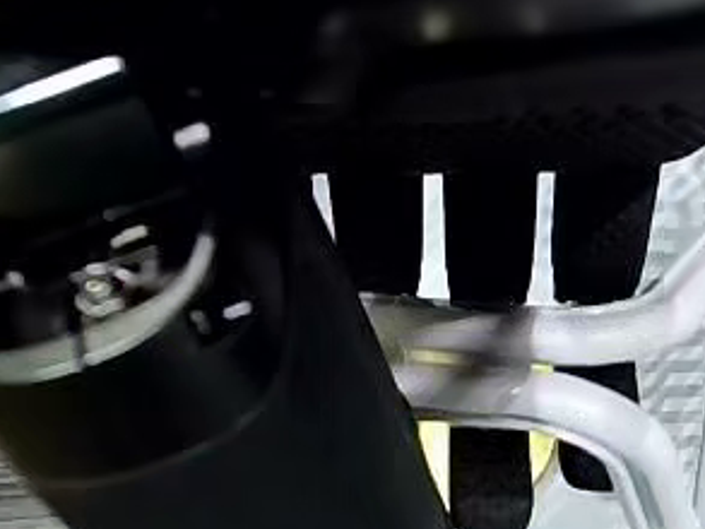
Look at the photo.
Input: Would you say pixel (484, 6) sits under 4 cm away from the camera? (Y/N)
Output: N.
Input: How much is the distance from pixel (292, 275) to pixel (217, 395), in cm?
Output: 1.2 cm.
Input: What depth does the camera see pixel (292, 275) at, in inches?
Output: 2.6 in.
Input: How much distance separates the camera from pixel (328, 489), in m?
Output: 0.072 m.
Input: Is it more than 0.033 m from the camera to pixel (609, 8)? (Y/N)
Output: Y.
